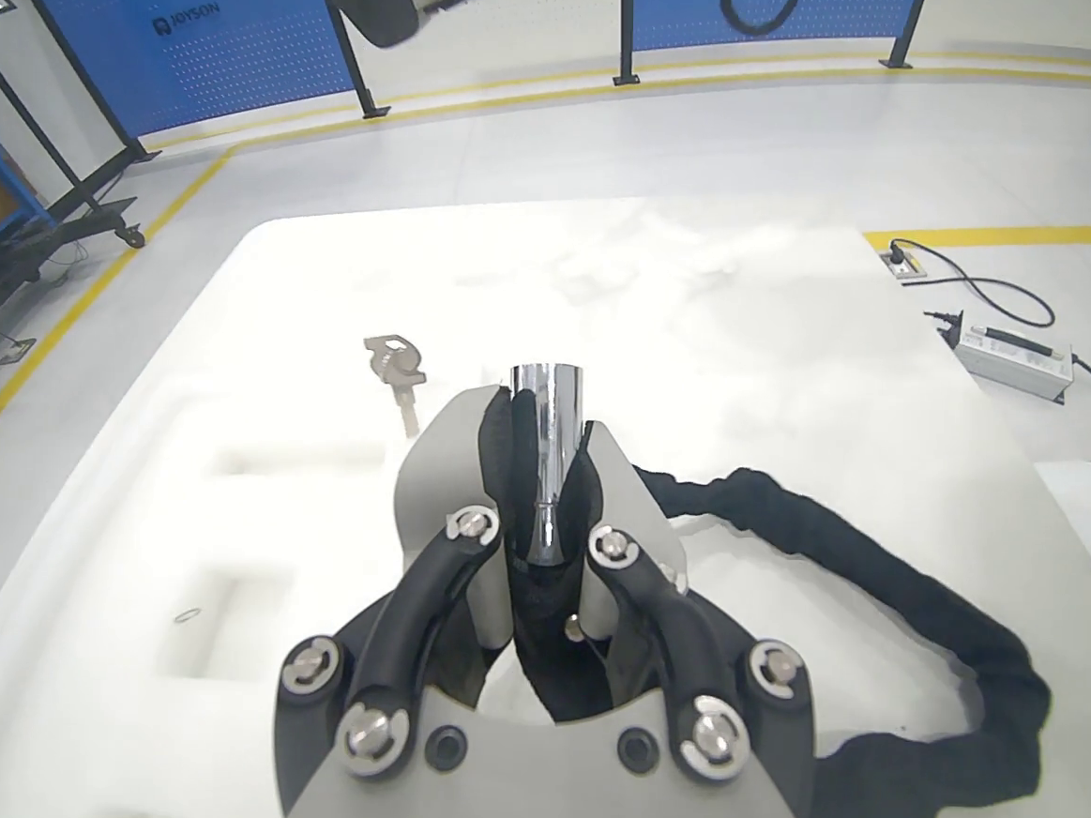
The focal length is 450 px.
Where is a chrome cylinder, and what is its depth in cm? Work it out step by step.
Position in the image: (546, 392)
Opposite edges: (545, 363), (549, 564)
Size in the image = sqrt((549 - 545)^2 + (564 - 363)^2) = 201 px
True size: about 5.6 cm
Distance = focal length * true size / size in the image = 450 * 5.6 / 201 = 12.5 cm
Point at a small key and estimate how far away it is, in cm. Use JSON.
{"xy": [396, 361], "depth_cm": 21.6}
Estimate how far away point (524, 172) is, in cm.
184.0
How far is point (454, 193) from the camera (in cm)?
178.3
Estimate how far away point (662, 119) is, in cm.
202.8
